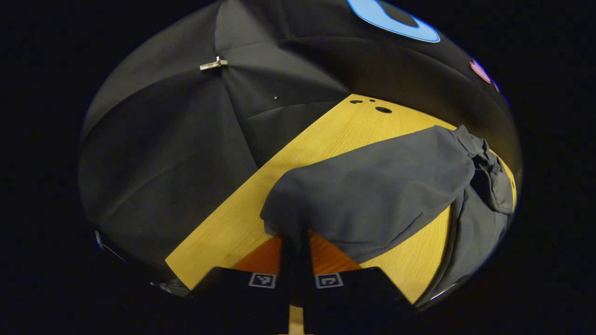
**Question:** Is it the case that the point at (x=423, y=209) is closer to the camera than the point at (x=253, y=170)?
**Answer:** Yes.

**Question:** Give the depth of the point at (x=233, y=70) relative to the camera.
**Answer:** 36.8 centimeters.

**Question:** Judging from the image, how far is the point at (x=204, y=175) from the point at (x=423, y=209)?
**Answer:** 61.0 centimeters.

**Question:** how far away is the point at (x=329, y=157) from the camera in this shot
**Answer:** 22.6 centimeters.

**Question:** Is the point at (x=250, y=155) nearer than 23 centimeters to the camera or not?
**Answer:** No.

